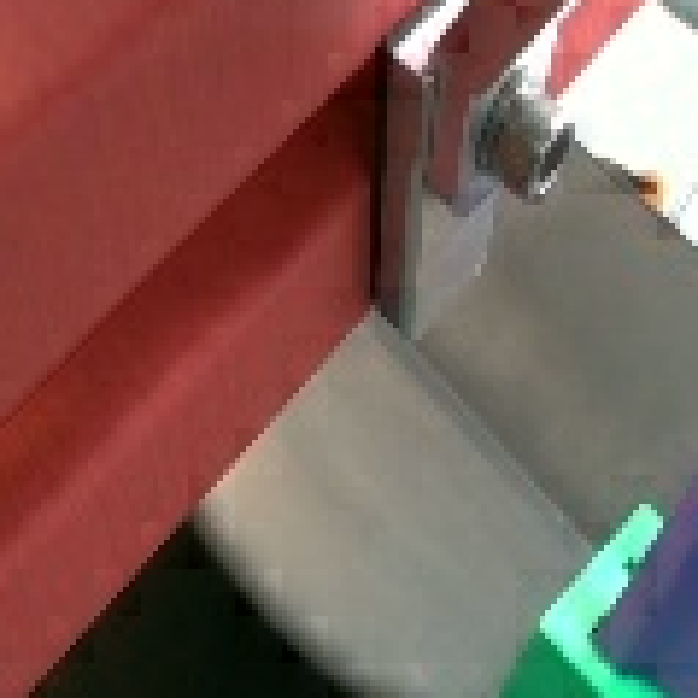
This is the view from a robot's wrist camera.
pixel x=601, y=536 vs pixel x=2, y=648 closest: pixel x=2, y=648
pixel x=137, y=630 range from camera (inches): 7.1
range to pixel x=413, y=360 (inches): 24.1
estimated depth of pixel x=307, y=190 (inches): 5.0
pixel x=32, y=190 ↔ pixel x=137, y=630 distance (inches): 4.3
